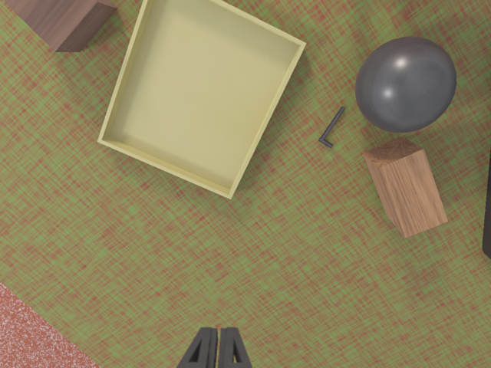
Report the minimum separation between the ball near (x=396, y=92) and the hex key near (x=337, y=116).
about 0.016 m

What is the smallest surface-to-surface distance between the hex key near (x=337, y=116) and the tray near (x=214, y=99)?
about 0.047 m

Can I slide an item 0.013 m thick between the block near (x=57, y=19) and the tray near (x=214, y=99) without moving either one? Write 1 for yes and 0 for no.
1

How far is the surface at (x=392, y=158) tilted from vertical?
about 1°

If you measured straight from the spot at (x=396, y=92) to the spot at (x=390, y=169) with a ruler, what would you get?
about 0.062 m

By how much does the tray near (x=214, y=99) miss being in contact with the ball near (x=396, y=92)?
about 0.043 m

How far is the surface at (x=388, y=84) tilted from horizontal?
about 37°

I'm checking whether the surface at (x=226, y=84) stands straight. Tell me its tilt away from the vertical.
about 90°

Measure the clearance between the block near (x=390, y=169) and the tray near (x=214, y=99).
about 0.087 m

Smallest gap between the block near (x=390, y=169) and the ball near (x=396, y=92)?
about 0.014 m

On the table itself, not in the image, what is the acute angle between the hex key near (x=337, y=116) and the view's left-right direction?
about 59°

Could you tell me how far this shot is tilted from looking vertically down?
about 20°

